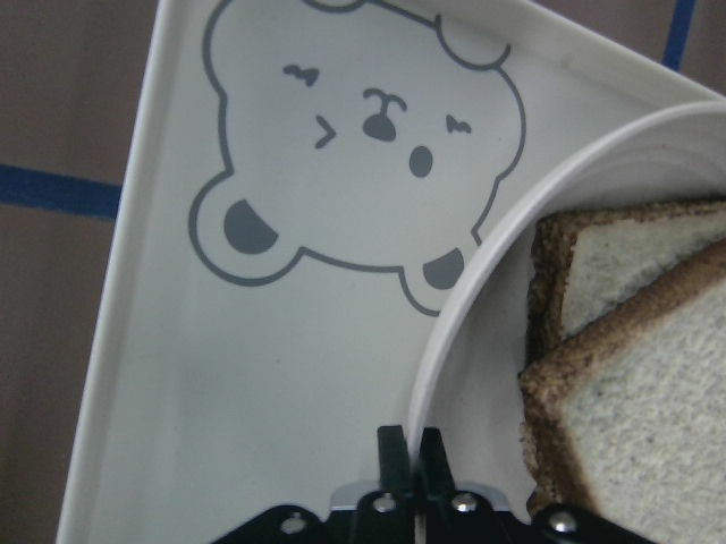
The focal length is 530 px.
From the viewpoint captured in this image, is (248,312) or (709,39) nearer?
(248,312)

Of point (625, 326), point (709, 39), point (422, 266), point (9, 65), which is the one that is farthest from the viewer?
point (709, 39)

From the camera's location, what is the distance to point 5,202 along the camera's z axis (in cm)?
13.8

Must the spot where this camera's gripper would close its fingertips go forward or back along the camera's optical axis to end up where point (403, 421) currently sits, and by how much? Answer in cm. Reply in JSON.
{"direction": "forward", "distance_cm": 2.9}

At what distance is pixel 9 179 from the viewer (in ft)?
0.455

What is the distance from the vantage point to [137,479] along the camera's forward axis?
15.5 centimetres

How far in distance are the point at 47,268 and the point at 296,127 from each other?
0.083 metres

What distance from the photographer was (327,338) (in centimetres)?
17.7

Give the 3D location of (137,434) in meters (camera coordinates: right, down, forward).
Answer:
(-0.067, 0.047, 0.154)

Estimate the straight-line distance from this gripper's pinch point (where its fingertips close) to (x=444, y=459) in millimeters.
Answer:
26

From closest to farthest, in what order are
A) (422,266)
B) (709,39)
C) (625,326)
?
(625,326) < (422,266) < (709,39)

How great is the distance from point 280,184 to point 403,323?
0.065 metres

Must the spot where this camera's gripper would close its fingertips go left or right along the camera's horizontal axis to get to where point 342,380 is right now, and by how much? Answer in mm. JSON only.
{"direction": "left", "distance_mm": 21}

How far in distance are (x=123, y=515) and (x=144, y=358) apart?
0.047m

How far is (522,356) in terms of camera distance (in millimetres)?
184

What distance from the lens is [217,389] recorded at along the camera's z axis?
0.532 ft

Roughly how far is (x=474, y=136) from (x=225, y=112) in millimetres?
89

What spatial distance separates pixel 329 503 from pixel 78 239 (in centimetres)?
11.6

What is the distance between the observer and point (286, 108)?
0.545 ft

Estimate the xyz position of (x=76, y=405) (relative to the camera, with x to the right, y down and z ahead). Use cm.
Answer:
(-8.2, 3.7, 14.9)

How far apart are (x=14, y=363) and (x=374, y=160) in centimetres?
12.2

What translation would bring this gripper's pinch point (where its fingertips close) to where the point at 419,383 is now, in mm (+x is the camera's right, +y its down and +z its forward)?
(2, -27, -12)

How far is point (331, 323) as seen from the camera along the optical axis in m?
0.177

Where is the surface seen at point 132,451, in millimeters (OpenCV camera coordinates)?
(-68, 52, 154)

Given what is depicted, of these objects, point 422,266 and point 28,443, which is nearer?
point 28,443

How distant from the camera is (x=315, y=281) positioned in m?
0.174
